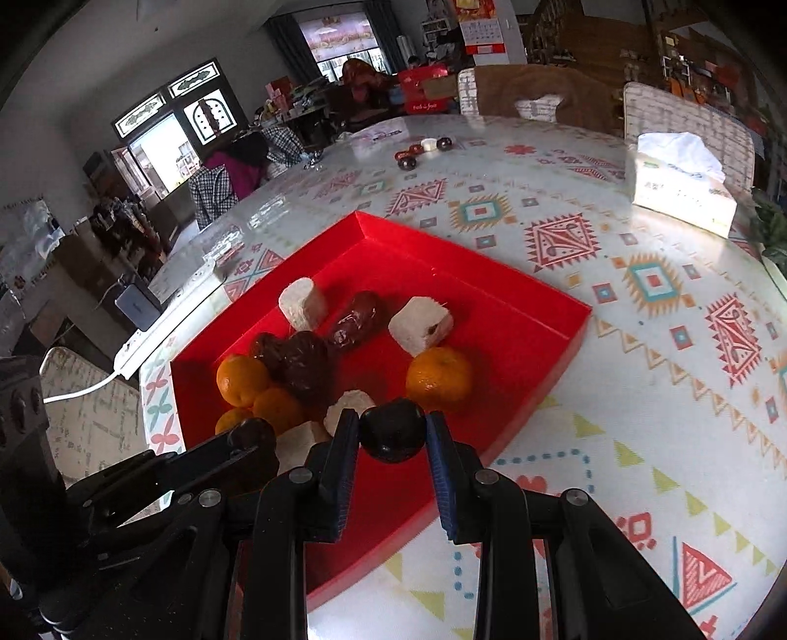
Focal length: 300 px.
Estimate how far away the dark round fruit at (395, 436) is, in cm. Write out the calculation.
Actual size ~ 2.4 cm
Opposite edges: (383, 404), (404, 460)
Size in the image = sqrt((404 - 383)**2 + (460 - 404)**2) = 60 px
Depth = focal length * actual size / size in the image = 300 * 2.4 / 60 = 12.0 cm
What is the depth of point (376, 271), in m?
0.260
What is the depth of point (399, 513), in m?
0.136
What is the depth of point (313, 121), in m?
2.919
